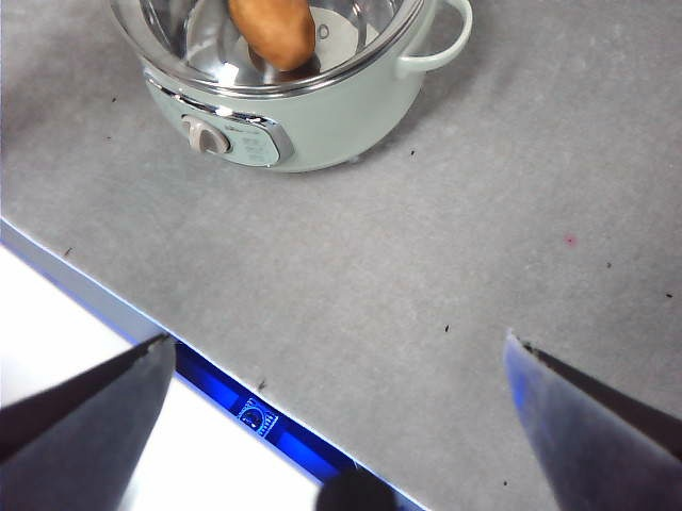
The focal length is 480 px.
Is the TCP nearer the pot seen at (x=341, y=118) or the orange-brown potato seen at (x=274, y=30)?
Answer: the pot
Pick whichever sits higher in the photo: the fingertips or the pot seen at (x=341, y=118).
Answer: the pot seen at (x=341, y=118)
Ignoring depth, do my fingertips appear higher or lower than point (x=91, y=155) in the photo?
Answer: lower
